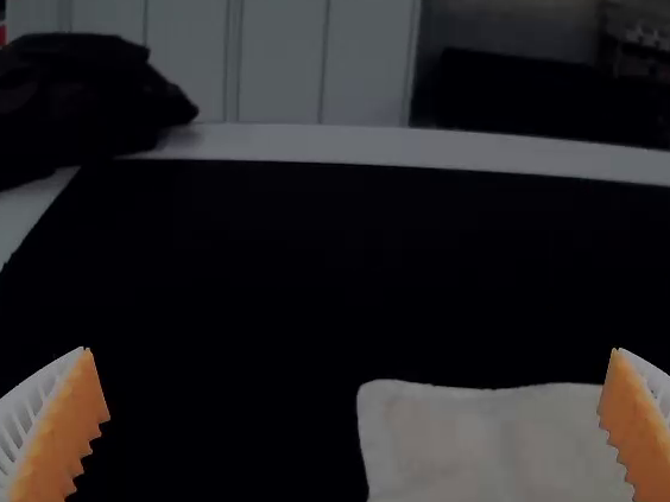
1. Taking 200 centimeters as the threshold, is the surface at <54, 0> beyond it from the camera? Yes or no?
yes
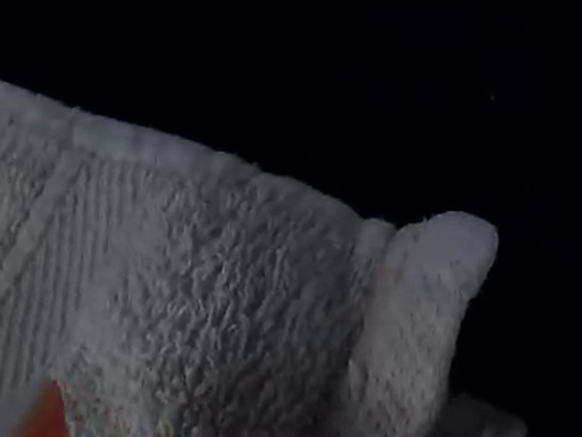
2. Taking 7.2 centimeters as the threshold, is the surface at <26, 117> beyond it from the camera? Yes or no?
yes
